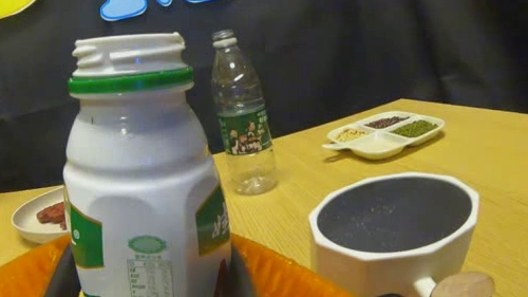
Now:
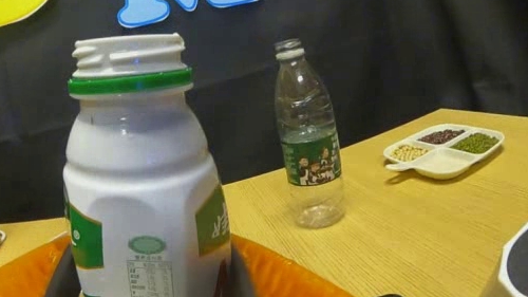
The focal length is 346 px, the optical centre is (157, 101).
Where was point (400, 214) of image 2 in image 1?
[327, 187]
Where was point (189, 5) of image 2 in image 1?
[165, 1]
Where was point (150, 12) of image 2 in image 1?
[129, 7]
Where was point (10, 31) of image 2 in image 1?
[5, 23]
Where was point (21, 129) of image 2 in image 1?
[15, 111]
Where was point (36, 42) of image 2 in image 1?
[29, 34]
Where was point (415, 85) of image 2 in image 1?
[385, 77]
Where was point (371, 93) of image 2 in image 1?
[338, 83]
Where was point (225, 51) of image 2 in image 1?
[197, 42]
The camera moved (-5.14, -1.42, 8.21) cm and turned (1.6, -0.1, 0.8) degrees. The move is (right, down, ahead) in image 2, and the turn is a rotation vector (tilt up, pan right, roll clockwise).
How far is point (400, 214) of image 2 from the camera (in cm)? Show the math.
Match in image 1: (327, 187)
Lens distortion: too large to triangulate
Depth ≈ 27.7 cm
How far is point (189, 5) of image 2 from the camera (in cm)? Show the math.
Match in image 1: (165, 1)
Lens distortion: too large to triangulate
Depth ≈ 70.3 cm
